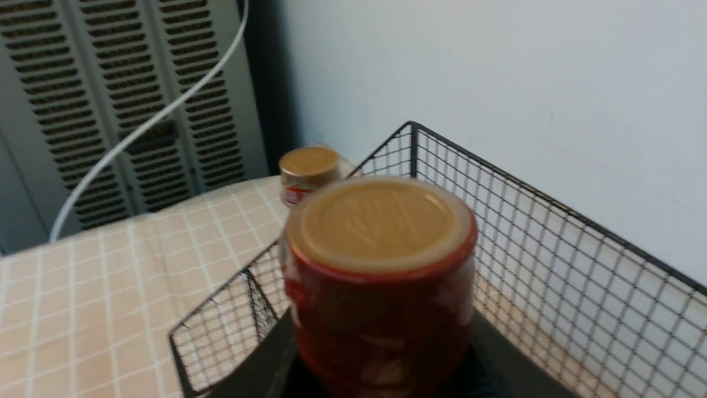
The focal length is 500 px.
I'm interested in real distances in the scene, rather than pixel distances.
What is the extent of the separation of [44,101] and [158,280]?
1.265 feet

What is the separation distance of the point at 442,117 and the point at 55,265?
22.01 inches

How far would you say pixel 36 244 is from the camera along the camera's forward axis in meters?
0.877

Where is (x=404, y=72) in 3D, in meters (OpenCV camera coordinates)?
(0.051, -0.170, 0.628)

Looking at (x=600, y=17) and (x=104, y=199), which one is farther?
(x=104, y=199)

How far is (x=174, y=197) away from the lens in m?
0.955

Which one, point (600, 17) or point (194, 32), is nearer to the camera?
point (600, 17)

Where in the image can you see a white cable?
[165,111]

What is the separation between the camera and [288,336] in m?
0.095

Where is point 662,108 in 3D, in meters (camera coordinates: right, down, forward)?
(0.204, -0.068, 0.344)

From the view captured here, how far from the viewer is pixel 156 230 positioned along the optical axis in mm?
740

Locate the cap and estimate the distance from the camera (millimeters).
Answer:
(381,276), 75 millimeters

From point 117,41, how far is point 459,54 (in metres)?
0.585

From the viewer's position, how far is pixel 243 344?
552mm

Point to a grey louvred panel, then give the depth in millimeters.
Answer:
(121, 100), 852 millimeters

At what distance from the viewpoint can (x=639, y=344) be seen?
41.8cm

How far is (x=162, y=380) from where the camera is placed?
51.1cm

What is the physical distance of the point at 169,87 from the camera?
0.883 metres

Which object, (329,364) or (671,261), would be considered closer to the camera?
(329,364)

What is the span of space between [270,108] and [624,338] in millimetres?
932
